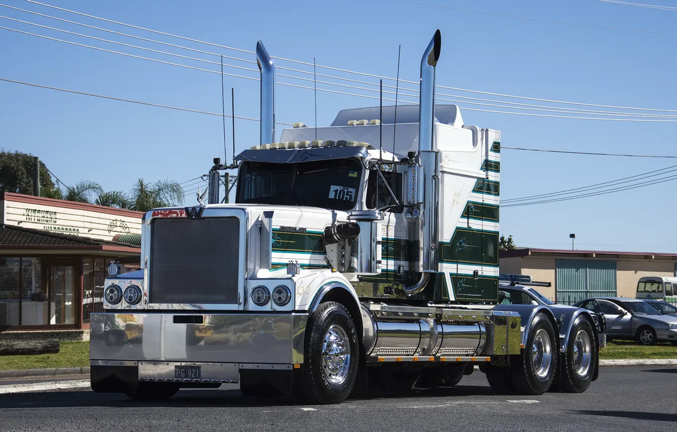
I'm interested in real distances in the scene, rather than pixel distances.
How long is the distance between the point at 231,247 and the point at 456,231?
160 inches

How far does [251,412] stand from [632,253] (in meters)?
45.3

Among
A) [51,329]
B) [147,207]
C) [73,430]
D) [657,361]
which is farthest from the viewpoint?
[147,207]

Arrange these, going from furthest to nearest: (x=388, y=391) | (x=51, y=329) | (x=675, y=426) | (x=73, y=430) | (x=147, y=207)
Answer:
(x=147, y=207) > (x=51, y=329) > (x=388, y=391) > (x=675, y=426) > (x=73, y=430)

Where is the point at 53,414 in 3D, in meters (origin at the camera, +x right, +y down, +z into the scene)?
(-2.82, 1.96, 9.46)

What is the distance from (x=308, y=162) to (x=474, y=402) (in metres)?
3.71

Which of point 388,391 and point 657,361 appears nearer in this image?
point 388,391

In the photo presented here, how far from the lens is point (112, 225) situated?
117 feet

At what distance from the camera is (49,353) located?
21.4 m

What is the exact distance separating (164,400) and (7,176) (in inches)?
2747

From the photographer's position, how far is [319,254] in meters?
11.6

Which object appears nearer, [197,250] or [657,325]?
[197,250]

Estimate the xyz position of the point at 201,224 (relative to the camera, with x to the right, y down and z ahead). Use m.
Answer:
(-1.56, 0.10, 10.91)

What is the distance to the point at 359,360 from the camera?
11.6 meters

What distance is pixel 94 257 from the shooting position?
103 ft

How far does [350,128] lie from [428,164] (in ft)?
5.21

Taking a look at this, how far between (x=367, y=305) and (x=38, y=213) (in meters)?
23.0

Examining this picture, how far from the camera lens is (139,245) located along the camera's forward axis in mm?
32969

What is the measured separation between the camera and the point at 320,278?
35.3 feet

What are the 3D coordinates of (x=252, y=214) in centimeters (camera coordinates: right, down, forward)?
(-97, -1, 1081)

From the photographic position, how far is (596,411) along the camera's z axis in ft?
37.9

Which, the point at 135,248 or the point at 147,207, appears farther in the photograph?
the point at 147,207

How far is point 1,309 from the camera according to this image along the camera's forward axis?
29609 millimetres
